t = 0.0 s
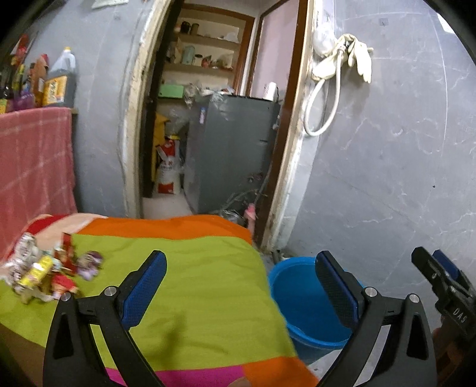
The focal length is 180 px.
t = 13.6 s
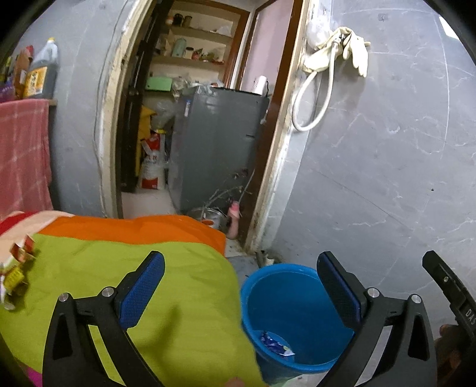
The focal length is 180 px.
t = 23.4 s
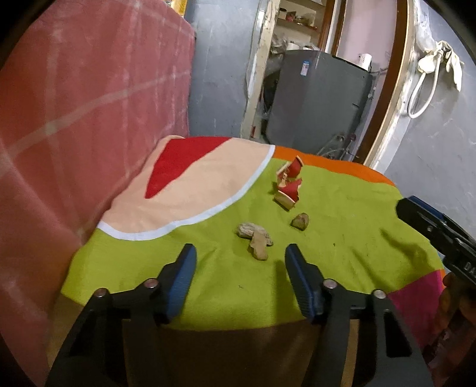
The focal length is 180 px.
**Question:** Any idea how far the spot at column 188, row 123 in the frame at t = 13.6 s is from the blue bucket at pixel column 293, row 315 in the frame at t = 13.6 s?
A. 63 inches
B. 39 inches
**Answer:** B

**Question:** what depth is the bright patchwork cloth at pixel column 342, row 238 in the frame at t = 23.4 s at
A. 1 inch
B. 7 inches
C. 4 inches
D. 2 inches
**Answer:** B

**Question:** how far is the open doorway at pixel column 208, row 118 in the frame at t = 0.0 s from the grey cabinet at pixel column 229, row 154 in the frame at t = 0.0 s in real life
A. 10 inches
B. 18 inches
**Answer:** A

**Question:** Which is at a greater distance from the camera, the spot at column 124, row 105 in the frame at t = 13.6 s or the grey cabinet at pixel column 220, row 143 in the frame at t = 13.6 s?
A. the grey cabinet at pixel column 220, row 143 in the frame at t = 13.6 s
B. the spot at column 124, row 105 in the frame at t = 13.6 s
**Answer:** A

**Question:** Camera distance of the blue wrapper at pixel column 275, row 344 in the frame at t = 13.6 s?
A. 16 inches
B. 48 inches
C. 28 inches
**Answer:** A

